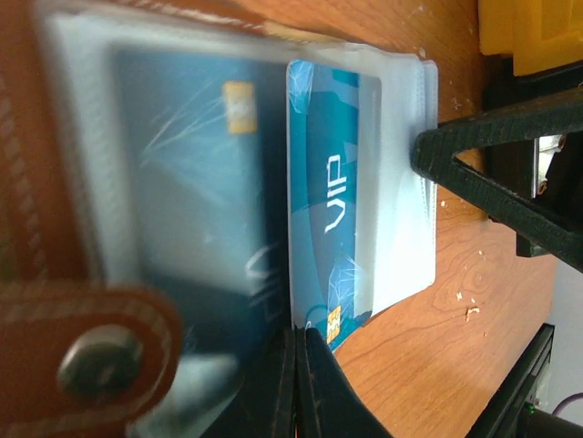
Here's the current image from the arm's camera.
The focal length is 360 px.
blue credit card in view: Yep.
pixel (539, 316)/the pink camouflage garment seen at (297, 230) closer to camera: Pink camouflage garment not visible.
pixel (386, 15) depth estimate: 5.4in.
